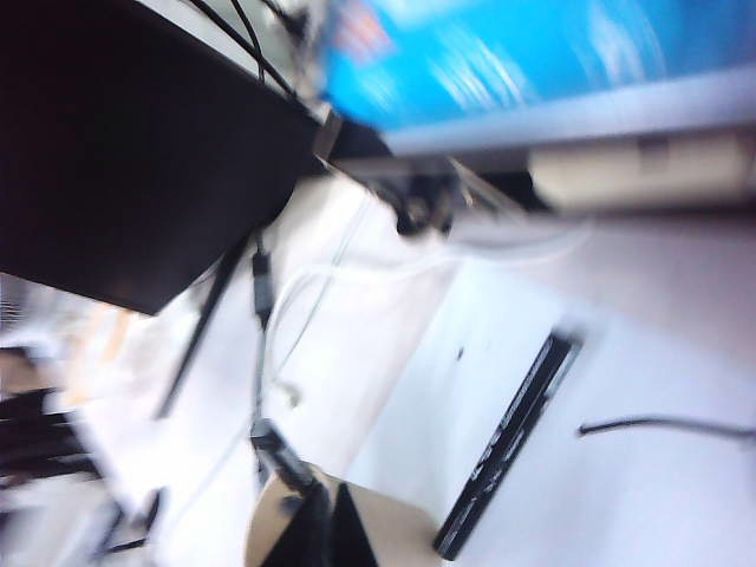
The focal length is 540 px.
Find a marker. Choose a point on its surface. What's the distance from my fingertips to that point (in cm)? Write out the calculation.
Where the fingertips would meet: pixel (334, 491), depth ~ 9.6 cm
Marker: pixel (508, 443), depth ~ 29.2 cm
Ahead = object depth - fingertip depth = 29.2 - 9.6 = 19.6 cm
Right of the fingertips ~ 7.6 cm
Down from the fingertips ~ 5.1 cm
Total distance = sqrt(ahead**2 + right**2 + down**2) = sqrt(19.6**2 + 7.6**2 + 5.1**2) = 21.6 cm
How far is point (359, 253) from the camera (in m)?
0.483
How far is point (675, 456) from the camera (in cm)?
24.4
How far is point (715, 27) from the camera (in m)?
0.143
